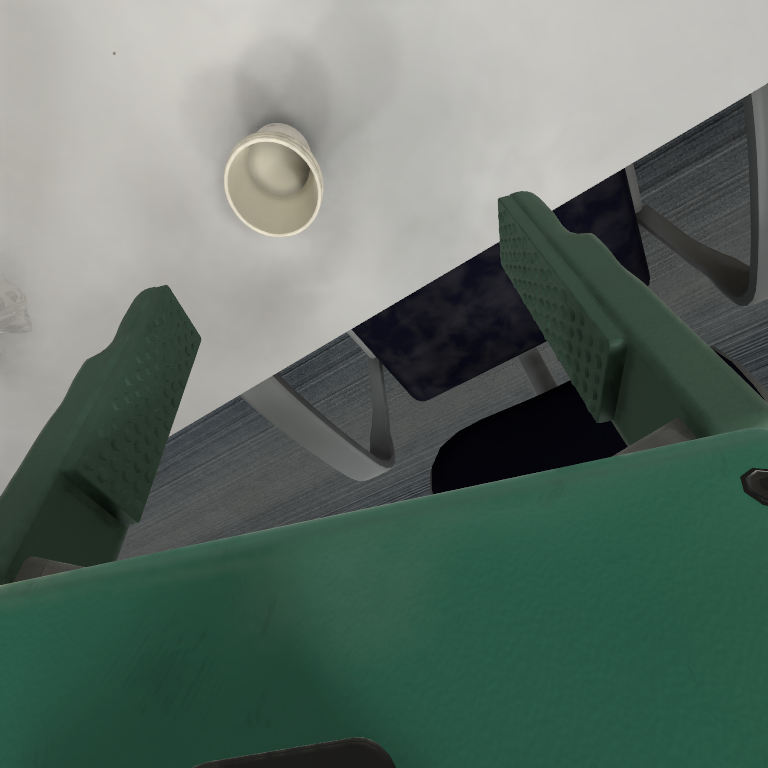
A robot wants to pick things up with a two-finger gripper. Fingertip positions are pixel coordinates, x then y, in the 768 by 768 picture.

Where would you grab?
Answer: [[211, 148], [339, 191]]

